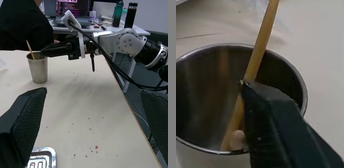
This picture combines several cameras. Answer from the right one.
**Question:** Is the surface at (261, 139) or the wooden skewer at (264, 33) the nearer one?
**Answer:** surface at (261, 139)

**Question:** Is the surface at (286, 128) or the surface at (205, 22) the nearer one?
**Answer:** surface at (286, 128)

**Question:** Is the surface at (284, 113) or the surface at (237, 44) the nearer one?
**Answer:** surface at (284, 113)

